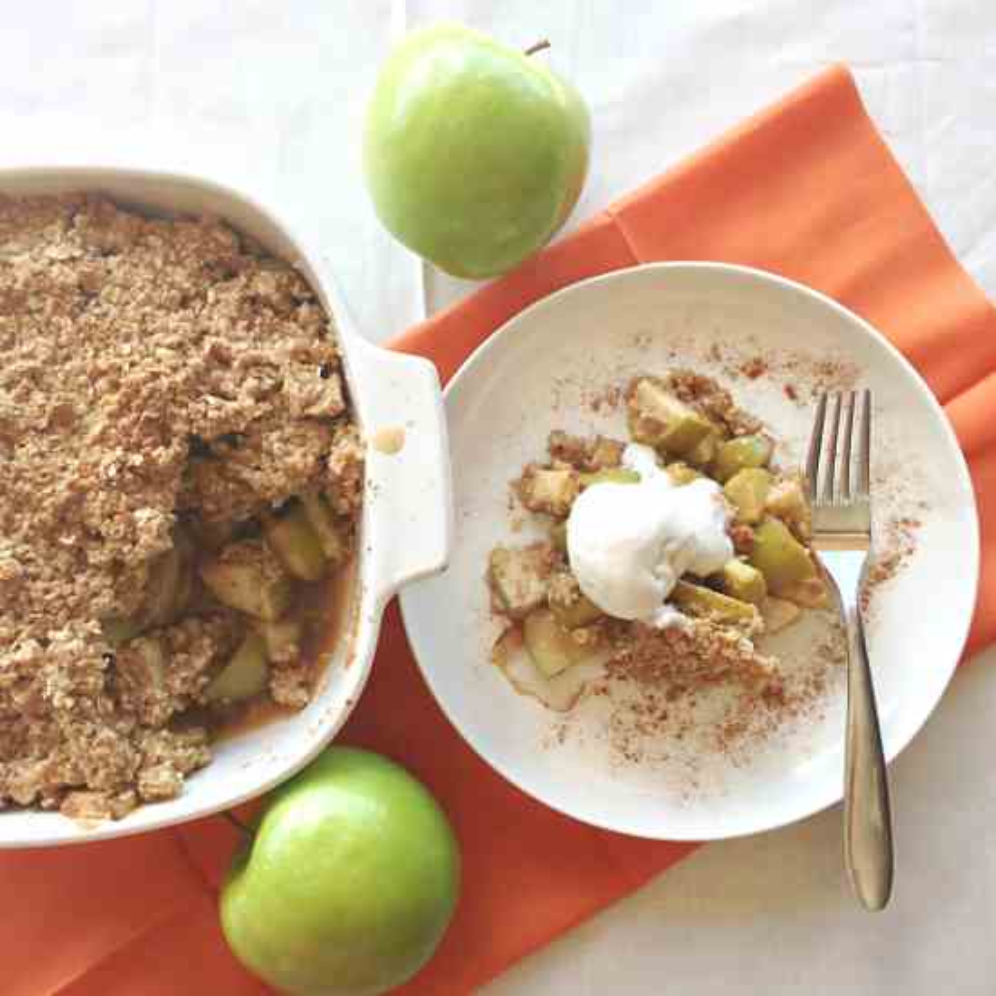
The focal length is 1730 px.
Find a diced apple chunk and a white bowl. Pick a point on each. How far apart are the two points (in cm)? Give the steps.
Diced apple chunk: pixel (249, 580), depth: about 57.8 cm
White bowl: pixel (560, 393), depth: about 62.2 cm
Offset in the image plane: about 12.4 cm
Depth offset = 62.2 - 57.8 = 4.4 cm
Straight-line distance = sqrt(offset in the image plane^2 + depth offset^2) = sqrt(12.4^2 + 4.4^2) = 13.2 cm
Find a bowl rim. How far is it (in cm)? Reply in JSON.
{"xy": [781, 287], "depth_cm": 60.9}
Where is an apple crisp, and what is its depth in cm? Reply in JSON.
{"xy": [690, 594], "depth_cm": 60.1}
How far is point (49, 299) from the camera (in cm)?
54.6
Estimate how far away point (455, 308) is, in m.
0.62
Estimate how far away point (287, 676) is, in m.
0.58
